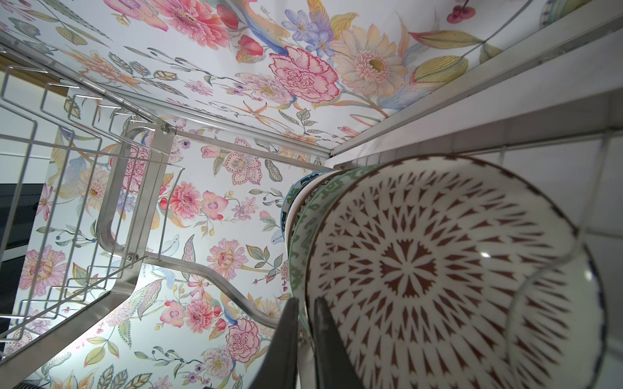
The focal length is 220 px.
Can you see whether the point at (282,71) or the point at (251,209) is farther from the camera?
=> point at (251,209)
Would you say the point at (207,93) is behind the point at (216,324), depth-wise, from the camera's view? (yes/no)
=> No.
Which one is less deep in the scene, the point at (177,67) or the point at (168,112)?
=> point at (177,67)
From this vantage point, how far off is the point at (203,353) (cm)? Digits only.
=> 82.6
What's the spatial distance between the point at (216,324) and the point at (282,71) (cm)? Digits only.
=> 87.4
